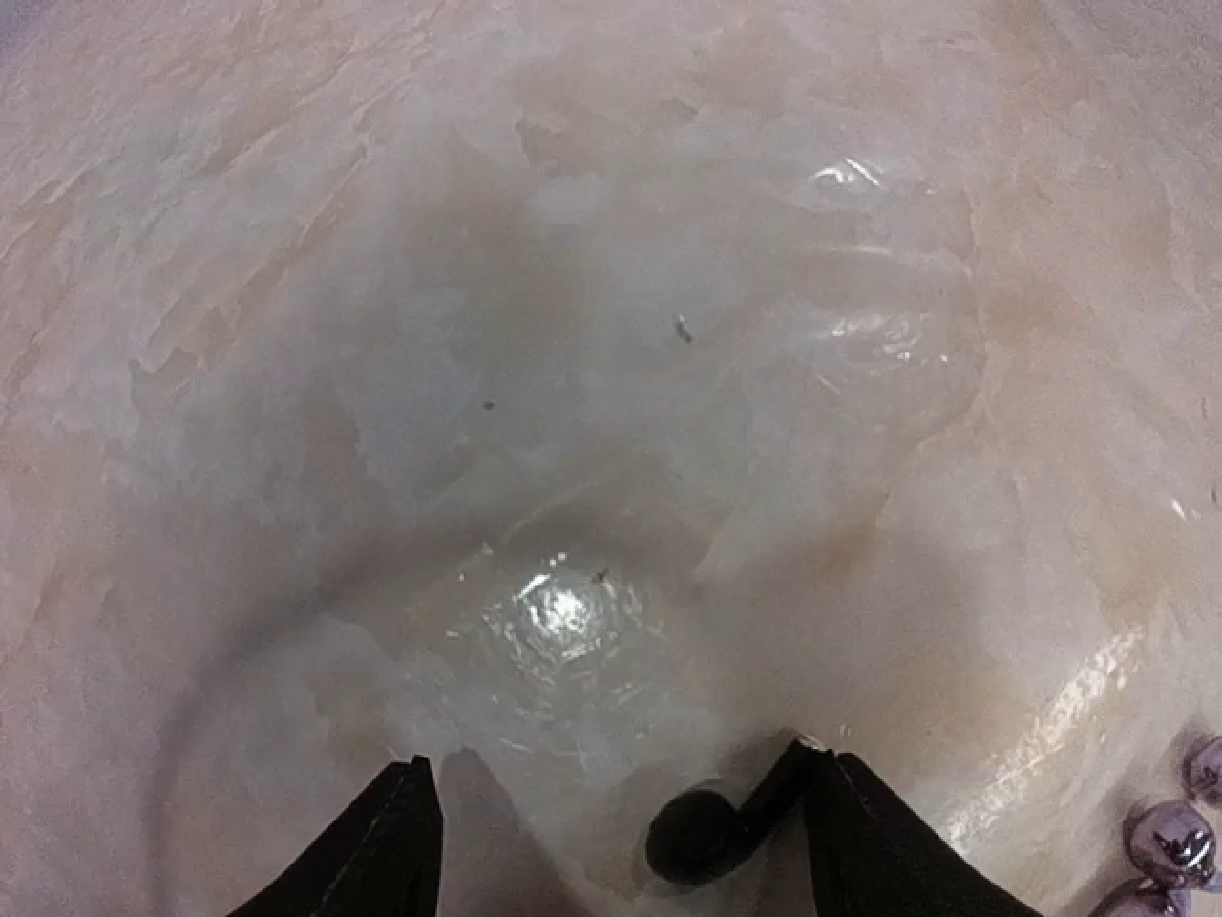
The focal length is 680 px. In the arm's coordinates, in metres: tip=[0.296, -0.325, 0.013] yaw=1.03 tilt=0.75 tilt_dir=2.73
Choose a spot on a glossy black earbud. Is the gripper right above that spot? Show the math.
Glossy black earbud: at (701, 839)
Spot straight below the gripper: (626, 785)
Gap right in the picture ≈ 0.011 m
Gap up in the picture ≈ -0.009 m
Picture right, in the arm's axes = (cos(yaw), sin(yaw)) = (cos(1.03), sin(1.03)) = (0.515, 0.857)
Picture up, in the arm's axes = (-sin(yaw), cos(yaw)) = (-0.857, 0.515)
Move = gap right × picture right + gap up × picture up = 0.011 × (0.515, 0.857) + (-0.009) × (-0.857, 0.515) = (0.013, 0.005) m
Goal = tip + move = (0.296, -0.325) + (0.013, 0.005) = (0.309, -0.320) m
Length of the move = √(0.013² + 0.005²) = 0.014 m
Lined up (within 0.02 m)? 0.014 < 0.02, so yes
